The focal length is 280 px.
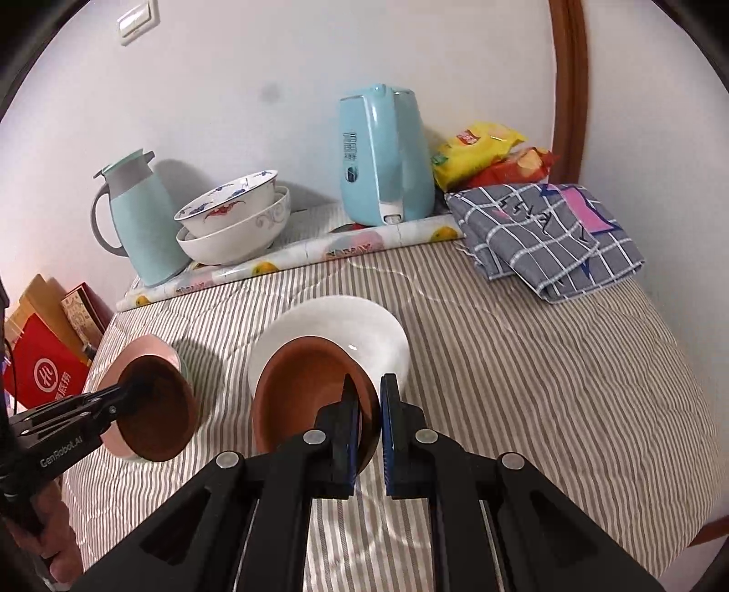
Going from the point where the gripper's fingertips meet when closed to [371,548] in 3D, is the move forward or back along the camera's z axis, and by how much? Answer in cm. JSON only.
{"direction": "forward", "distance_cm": 1.9}

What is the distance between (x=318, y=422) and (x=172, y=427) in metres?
0.13

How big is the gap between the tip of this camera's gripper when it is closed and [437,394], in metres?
0.12

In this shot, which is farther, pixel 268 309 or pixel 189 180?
pixel 189 180

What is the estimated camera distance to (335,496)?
64 millimetres

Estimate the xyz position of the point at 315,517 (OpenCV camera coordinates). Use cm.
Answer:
(-4.2, 15.8, 16.8)

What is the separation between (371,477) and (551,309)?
0.848 feet

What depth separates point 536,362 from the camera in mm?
234

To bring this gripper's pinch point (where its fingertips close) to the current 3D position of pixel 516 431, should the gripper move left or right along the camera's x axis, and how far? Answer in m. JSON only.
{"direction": "right", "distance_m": 0.121}

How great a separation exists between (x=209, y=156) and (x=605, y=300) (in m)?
0.67

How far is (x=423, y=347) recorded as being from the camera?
0.26m

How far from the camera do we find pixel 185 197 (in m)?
0.43

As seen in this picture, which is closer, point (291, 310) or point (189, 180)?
point (291, 310)

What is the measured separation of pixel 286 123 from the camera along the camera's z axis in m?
0.39

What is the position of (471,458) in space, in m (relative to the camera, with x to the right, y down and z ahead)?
(0.030, 0.044, 0.070)

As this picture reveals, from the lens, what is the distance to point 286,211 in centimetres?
38.4

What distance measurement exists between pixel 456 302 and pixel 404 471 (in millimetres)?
254

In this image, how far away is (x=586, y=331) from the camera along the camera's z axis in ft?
0.81

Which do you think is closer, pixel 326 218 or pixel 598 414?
pixel 598 414

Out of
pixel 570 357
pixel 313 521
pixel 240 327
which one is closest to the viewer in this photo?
pixel 313 521

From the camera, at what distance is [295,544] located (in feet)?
0.13

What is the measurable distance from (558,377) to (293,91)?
21.42 inches

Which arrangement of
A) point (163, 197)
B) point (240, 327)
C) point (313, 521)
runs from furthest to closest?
point (163, 197) → point (240, 327) → point (313, 521)

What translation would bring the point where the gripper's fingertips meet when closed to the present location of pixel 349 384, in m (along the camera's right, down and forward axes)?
(-0.009, -0.007, -0.021)

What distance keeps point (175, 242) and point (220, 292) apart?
16.2 cm

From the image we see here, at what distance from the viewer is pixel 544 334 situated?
252 mm

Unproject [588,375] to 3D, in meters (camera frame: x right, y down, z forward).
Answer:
(0.219, 0.066, 0.212)
